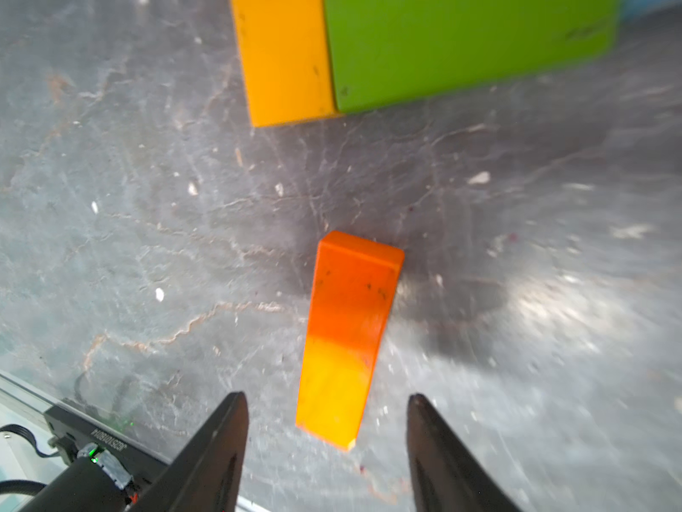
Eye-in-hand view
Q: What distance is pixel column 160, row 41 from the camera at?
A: 10.7 centimeters
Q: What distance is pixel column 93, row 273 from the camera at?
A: 17.8 centimeters
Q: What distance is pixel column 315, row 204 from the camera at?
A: 10.9 centimeters
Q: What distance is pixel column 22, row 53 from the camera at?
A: 13.3 centimeters
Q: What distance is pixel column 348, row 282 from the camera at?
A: 10.0 centimeters
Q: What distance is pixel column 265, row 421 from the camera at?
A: 16.7 centimeters
